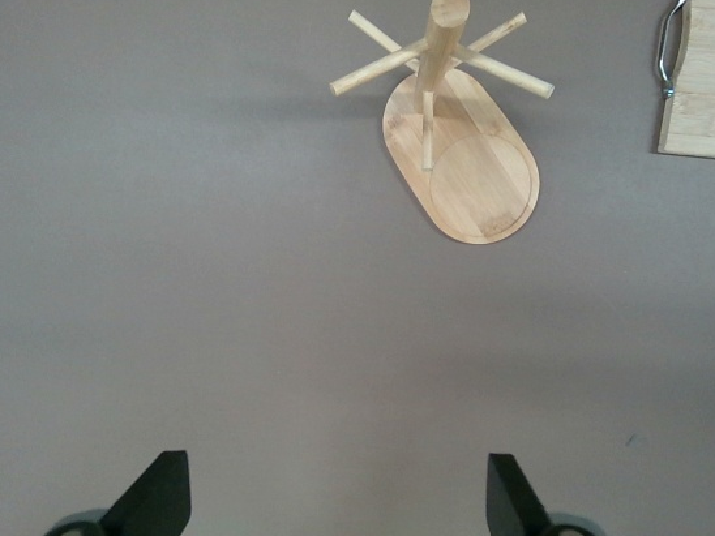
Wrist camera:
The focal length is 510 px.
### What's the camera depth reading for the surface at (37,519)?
687 mm

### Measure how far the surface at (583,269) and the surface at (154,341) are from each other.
546 mm

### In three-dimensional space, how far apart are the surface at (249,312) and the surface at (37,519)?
425 mm

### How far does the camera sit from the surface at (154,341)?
651 mm

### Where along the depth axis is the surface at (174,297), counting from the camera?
643 mm

